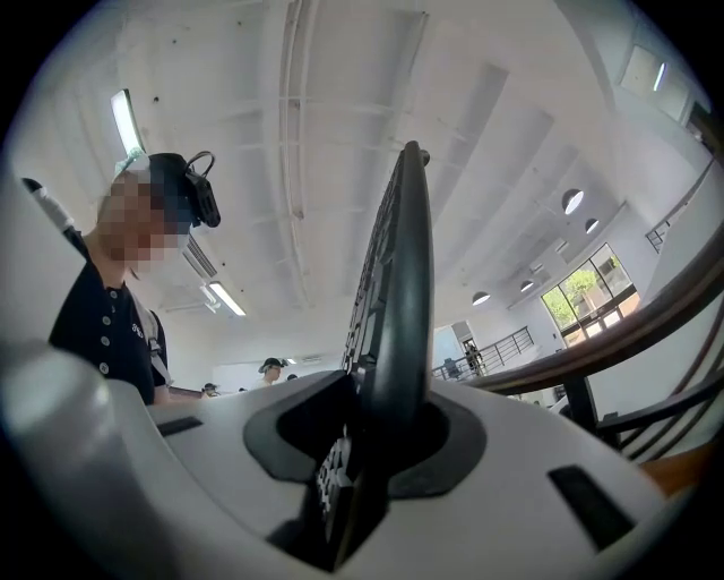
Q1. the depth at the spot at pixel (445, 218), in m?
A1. From the lens, the spot at pixel (445, 218) is about 3.15 m away.

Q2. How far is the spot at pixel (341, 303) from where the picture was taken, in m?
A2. Seen from the camera, the spot at pixel (341, 303) lies at a depth of 4.73 m.

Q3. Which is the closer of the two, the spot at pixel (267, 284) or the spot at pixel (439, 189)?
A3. Comparing how far the spot at pixel (267, 284) and the spot at pixel (439, 189) are from the camera, the nearer is the spot at pixel (439, 189).

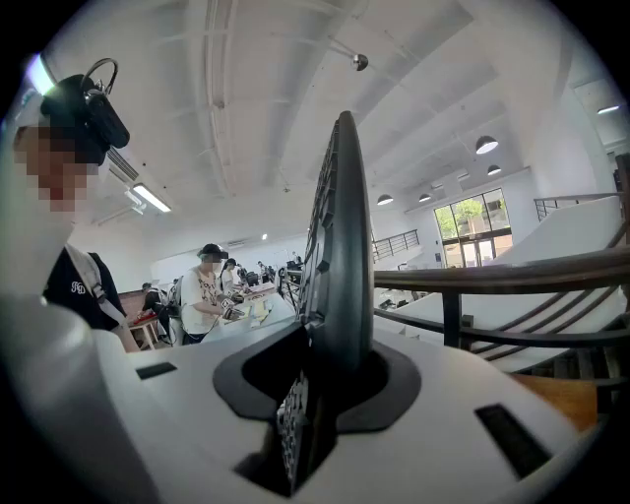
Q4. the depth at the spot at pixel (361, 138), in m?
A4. From the lens, the spot at pixel (361, 138) is about 2.90 m away.

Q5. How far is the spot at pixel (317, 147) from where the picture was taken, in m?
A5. Seen from the camera, the spot at pixel (317, 147) lies at a depth of 2.98 m.

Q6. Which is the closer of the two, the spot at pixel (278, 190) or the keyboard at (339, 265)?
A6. Comparing how far the spot at pixel (278, 190) and the keyboard at (339, 265) are from the camera, the nearer is the keyboard at (339, 265).

